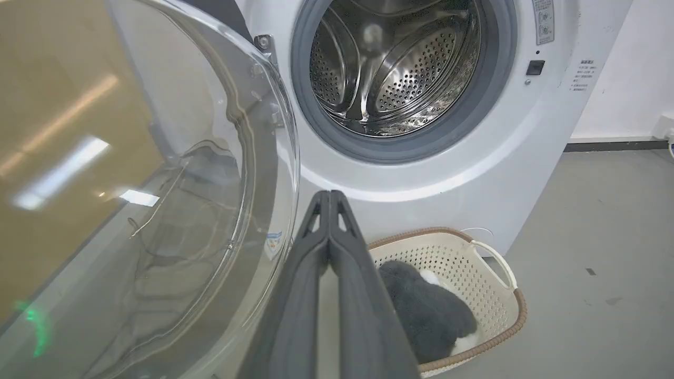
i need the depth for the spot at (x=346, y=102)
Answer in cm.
80.9 cm from the camera.
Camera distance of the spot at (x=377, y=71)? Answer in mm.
It's roughly 750 mm from the lens.
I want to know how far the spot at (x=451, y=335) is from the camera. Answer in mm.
I'd say 421 mm.
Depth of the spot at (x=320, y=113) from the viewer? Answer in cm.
The camera is 44.2 cm from the spot at (x=320, y=113).
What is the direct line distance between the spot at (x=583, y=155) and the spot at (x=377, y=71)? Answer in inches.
It's about 37.9 in.
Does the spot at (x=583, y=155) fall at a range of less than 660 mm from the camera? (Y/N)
N
